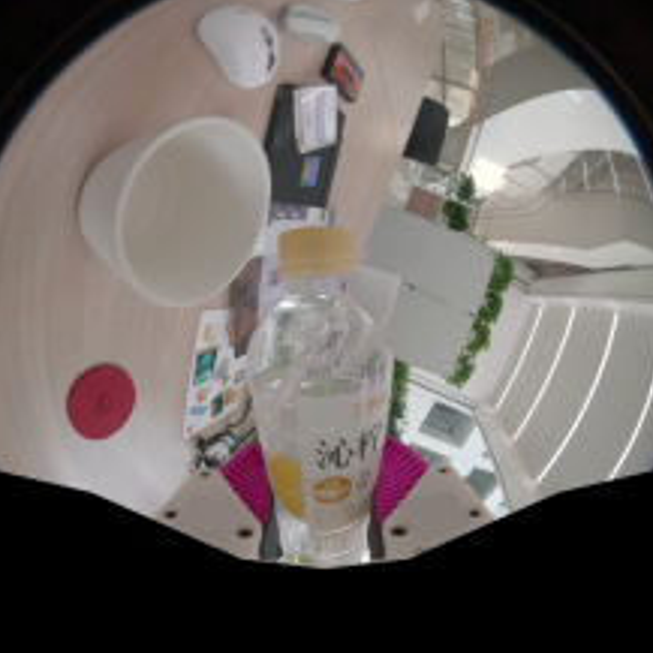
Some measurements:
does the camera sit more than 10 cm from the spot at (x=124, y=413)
yes

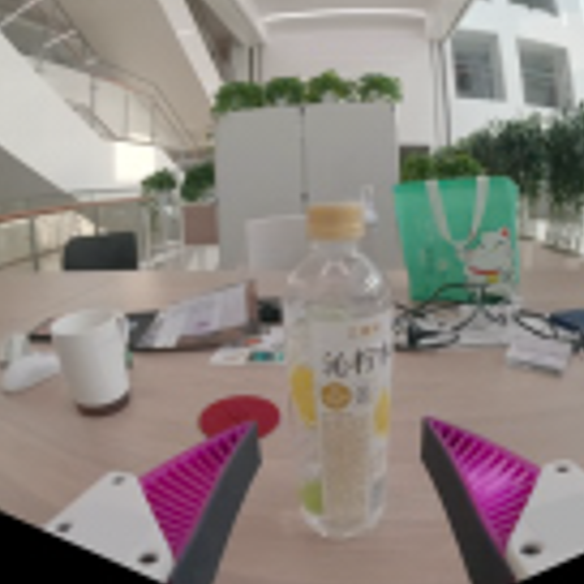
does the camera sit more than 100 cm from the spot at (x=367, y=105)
yes

